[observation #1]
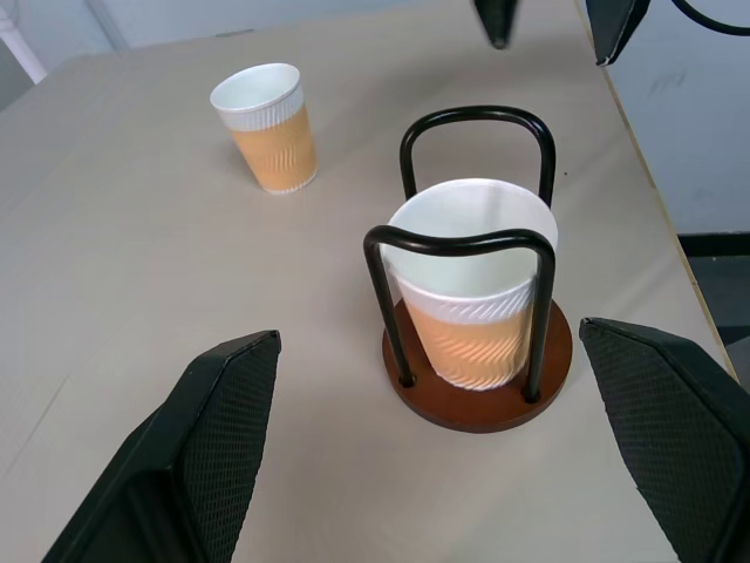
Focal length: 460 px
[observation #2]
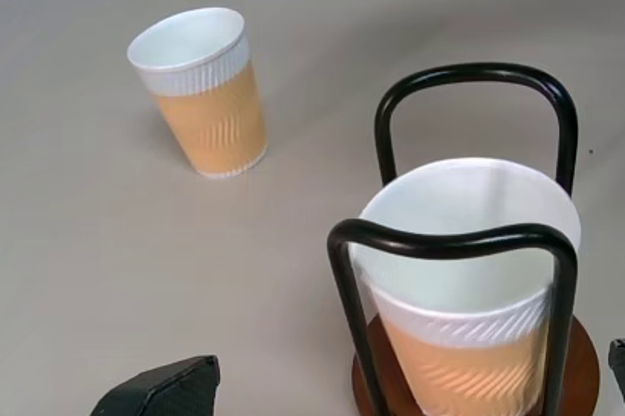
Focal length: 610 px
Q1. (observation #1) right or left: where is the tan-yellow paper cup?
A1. left

